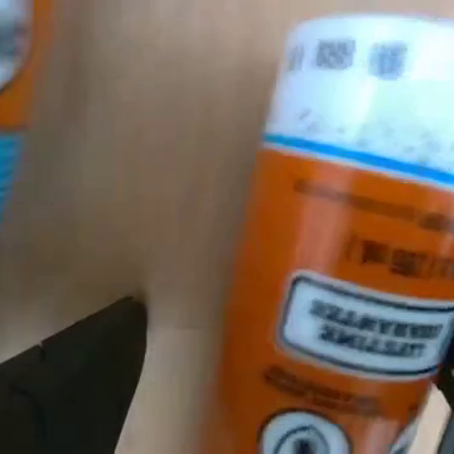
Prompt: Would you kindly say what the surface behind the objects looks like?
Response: A plain, light brown surface

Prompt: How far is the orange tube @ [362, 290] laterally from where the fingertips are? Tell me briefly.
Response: Estimate: 0.4 inches to the right.

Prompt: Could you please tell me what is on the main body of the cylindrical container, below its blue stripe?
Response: Printed text and white label panels

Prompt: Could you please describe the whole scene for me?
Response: This is a blurry close-up of a cylindrical container with printed labels, seen against a plain, light brown surface. Part of another colored item shows at the upper left edge. Dark parts, likely belonging to a gripper, reach in from the lower left and the right edge.

